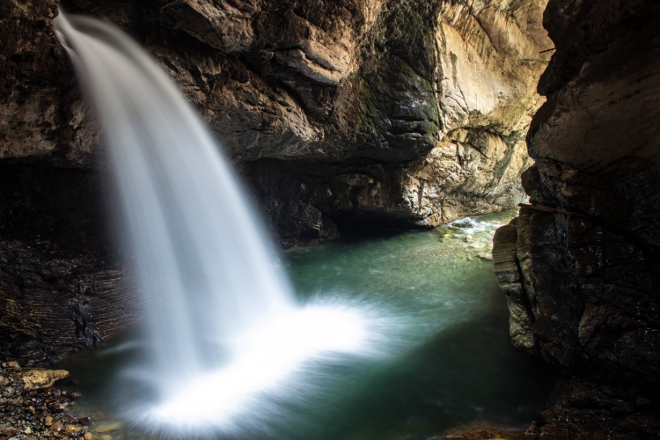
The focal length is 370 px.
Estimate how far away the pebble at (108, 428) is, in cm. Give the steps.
Opposite edges: (94, 429), (122, 425)
Actual size ~ 33.3 cm
Size in the image = sqrt((122 - 94)**2 + (429 - 425)**2) = 28 px
Distance from the camera = focal length * actual size / size in the image = 370 * 33.3 / 28 = 440.0 cm
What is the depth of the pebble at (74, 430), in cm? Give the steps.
Opposite edges: (64, 429), (83, 431)
Actual size ~ 22.1 cm
Size in the image = sqrt((83 - 64)**2 + (431 - 429)**2) = 19 px
Distance from the camera = focal length * actual size / size in the image = 370 * 22.1 / 19 = 430.4 cm
